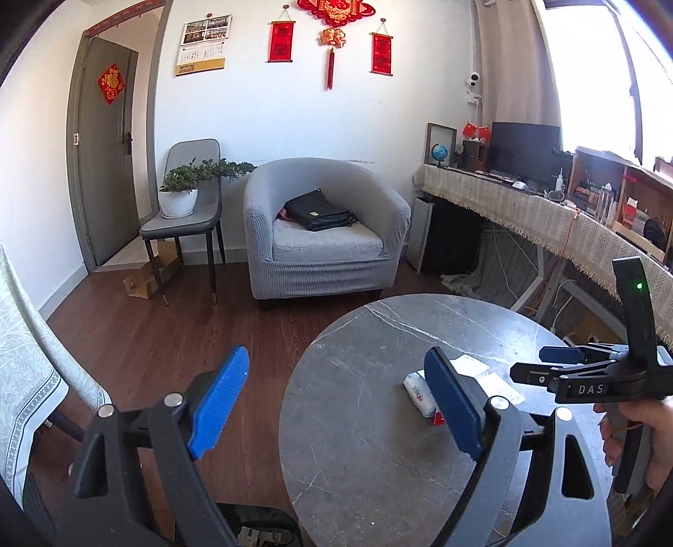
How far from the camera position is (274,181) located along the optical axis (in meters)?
1.23

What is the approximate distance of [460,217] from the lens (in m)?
1.49

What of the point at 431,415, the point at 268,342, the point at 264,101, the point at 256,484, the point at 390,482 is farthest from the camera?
the point at 264,101

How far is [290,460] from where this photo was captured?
0.615ft

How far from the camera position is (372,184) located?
1.21m

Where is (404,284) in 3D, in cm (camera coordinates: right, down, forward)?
(42.9, 3.4, 152.9)

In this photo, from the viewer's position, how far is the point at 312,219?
1.17 m

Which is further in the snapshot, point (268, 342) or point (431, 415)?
point (268, 342)

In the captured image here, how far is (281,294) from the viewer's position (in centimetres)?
112.0

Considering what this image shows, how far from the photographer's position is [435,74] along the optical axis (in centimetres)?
124.9

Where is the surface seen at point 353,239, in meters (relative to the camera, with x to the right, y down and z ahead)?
(0.082, -0.168, 1.107)

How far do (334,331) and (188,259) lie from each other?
5.142 feet

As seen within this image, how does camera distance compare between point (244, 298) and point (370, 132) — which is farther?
point (370, 132)

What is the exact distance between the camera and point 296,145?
137.8cm

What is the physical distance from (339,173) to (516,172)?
110.2 cm

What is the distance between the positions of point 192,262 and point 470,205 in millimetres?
1732

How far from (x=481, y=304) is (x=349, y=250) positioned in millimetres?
710

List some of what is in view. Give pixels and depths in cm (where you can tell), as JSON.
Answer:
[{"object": "long desk", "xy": [547, 224], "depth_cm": 71.5}, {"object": "black trash bin", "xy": [261, 525]}, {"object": "grey armchair", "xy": [319, 234], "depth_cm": 112.8}, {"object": "cloth-covered table", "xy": [26, 370]}, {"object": "potted plant", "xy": [184, 201], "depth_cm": 108.7}]
